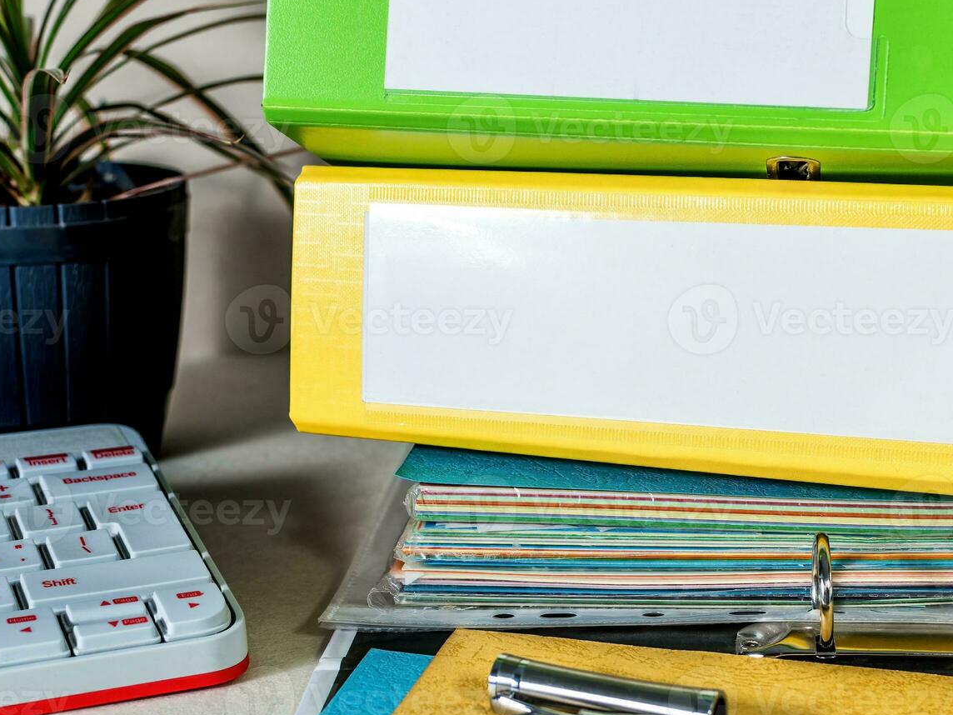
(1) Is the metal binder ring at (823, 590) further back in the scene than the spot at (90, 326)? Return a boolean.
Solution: False
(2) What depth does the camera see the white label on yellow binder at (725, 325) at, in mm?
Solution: 406
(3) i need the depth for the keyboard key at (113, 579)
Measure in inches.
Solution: 16.3
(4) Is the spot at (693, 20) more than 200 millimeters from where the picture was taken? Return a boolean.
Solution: True
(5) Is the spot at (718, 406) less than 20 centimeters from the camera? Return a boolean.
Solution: False
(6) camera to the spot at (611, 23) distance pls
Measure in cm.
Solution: 40.7
